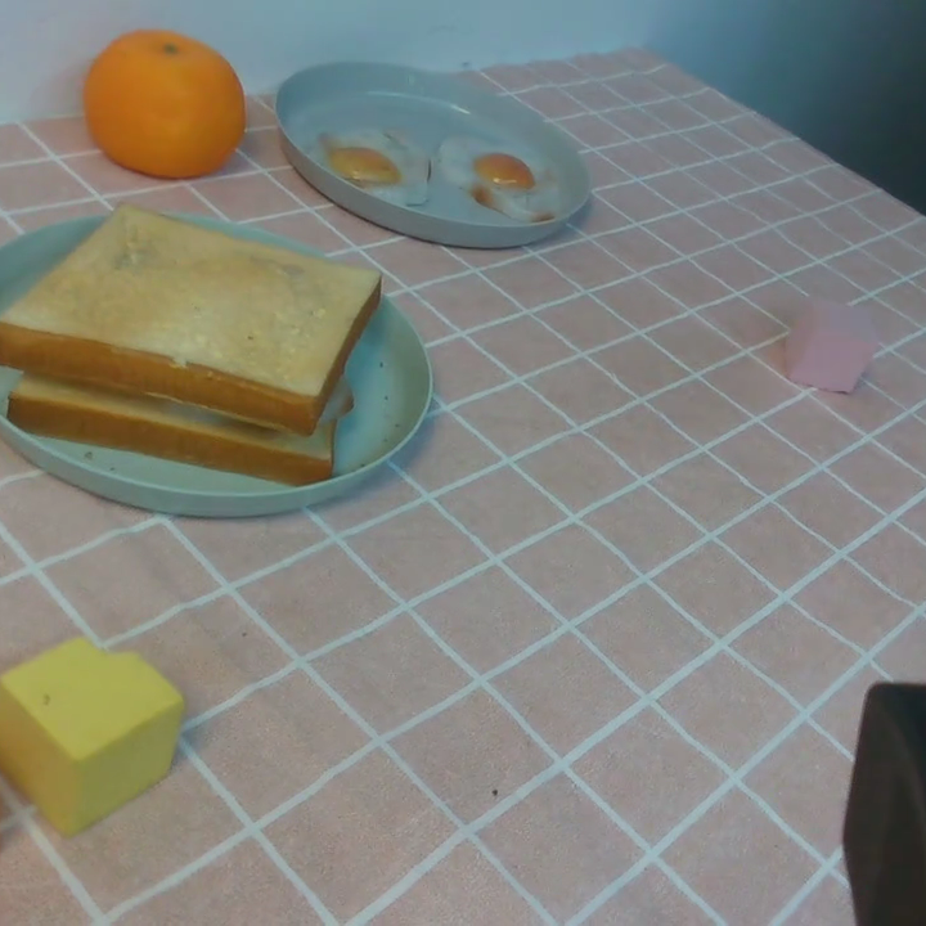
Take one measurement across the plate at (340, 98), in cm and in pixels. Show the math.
Actual span: about 18.2 cm
Edges: (277, 102), (580, 210)
Span in pixels = sqrt((580 - 277)^2 + (210 - 102)^2) = 322 px
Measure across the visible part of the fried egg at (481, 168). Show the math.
Actual span: about 8.0 cm
Edges: (437, 150), (559, 202)
Span in pixels = sqrt((559 - 437)^2 + (202 - 150)^2) = 133 px
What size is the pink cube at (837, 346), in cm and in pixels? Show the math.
Actual span: about 4.4 cm
Edges: (787, 336), (873, 354)
Span in pixels = sqrt((873 - 787)^2 + (354 - 336)^2) = 88 px
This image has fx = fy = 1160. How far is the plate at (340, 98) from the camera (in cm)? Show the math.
Depth = focal length * actual span / span in pixels = 1160 * 18.2 / 322 = 65.6 cm
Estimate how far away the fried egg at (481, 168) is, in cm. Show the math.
Depth = focal length * actual span / span in pixels = 1160 * 8.0 / 133 = 69.8 cm
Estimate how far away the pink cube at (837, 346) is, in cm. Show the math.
Depth = focal length * actual span / span in pixels = 1160 * 4.4 / 88 = 58.0 cm
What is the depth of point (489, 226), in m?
0.612
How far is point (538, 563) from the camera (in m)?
0.452
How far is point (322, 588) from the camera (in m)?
0.412
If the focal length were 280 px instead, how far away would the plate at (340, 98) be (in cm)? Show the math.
Depth = focal length * actual span / span in pixels = 280 * 18.2 / 322 = 15.8 cm
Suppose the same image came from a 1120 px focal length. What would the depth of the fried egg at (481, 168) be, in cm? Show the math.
Depth = focal length * actual span / span in pixels = 1120 * 8.0 / 133 = 67.4 cm
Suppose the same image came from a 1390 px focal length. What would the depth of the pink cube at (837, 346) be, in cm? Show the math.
Depth = focal length * actual span / span in pixels = 1390 * 4.4 / 88 = 69.5 cm
